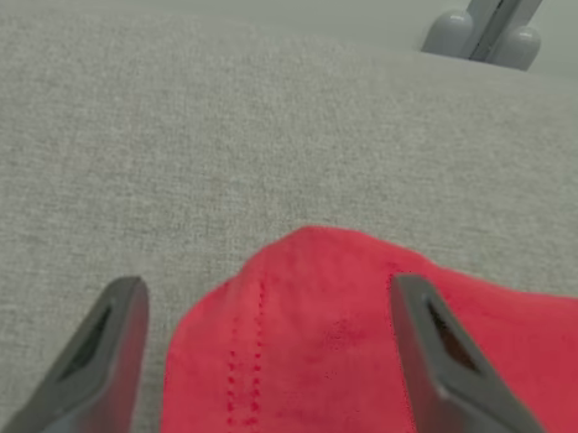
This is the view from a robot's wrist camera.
From the camera, how far is the spot at [522, 354]? In cm, please. A rough figure will do. Reply in plain English.
The spot at [522, 354] sits about 15 cm away.
Which is the far one, the spot at [368, 353] or the spot at [401, 135]? Reply in plain English.
The spot at [401, 135] is further away.
Please identify which of the spot at [541, 25] and the spot at [235, 135] is nearest the camera. Reply in plain English.
The spot at [235, 135] is closest.
What's the z-distance of the spot at [155, 113] from the camera? In cm, please. A rough figure will do. Reply in plain English.
I'd say 20 cm.
Estimate how far from the lens the spot at [322, 276] is. In cm, please. A rough figure will do. Reply in plain English.
I'd say 13 cm.
dist the spot at [522, 354] to the spot at [155, 113]? In cm, please. A rough figure will do. Reply in plain English.
About 13 cm.
